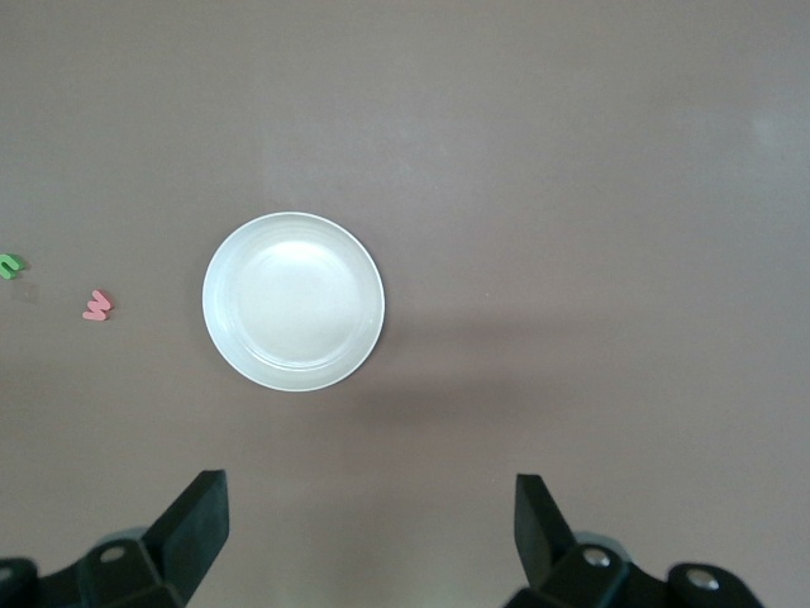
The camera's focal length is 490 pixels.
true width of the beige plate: 7.9in
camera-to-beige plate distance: 21.9in
